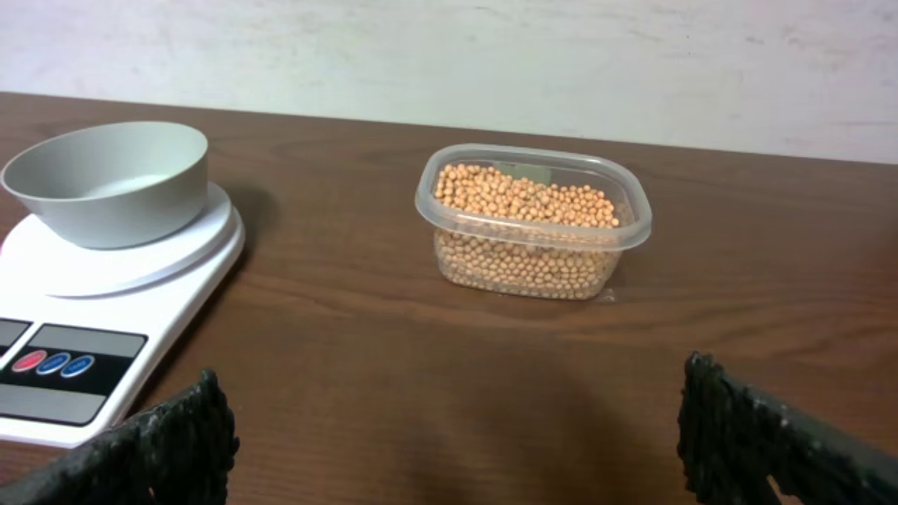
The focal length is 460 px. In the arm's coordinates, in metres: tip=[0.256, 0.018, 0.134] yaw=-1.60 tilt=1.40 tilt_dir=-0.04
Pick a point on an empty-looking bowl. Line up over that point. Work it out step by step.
Empty-looking bowl: pixel (107, 181)
Where the gripper would land: below the image
Gap right in the image ≈ -0.262 m
Gap up in the image ≈ 0.258 m
Image right, in the arm's axes = (cos(yaw), sin(yaw)) = (cos(-1.60), sin(-1.60)) = (-0.029, -1.000)
Image up, in the arm's axes = (-sin(yaw), cos(yaw)) = (1.000, -0.029)
Move = gap right × image right + gap up × image up = -0.262 × (-0.029, -1.000) + 0.258 × (1.000, -0.029) = (0.266, 0.255) m
New position = tip + move = (0.256, 0.018) + (0.266, 0.255) = (0.522, 0.273) m
Distance to move = √(0.266² + 0.255²) = 0.368 m
Lined up to begin with (within 0.02 m)? 0.368 ≥ 0.02, so no
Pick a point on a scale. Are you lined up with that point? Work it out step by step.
Scale: pixel (98, 306)
Where the gripper would land: below the image
Gap right in the image ≈ -0.212 m
Gap up in the image ≈ 0.151 m
Image right, in the arm's axes = (cos(yaw), sin(yaw)) = (cos(-1.60), sin(-1.60)) = (-0.029, -1.000)
Image up, in the arm's axes = (-sin(yaw), cos(yaw)) = (1.000, -0.029)
Move = gap right × image right + gap up × image up = -0.212 × (-0.029, -1.000) + 0.151 × (1.000, -0.029) = (0.157, 0.208) m
New position = tip + move = (0.256, 0.018) + (0.157, 0.208) = (0.413, 0.226) m
Distance to move = √(0.157² + 0.208²) = 0.261 m
Lined up (within 0.02 m)? 0.261 ≥ 0.02, so no
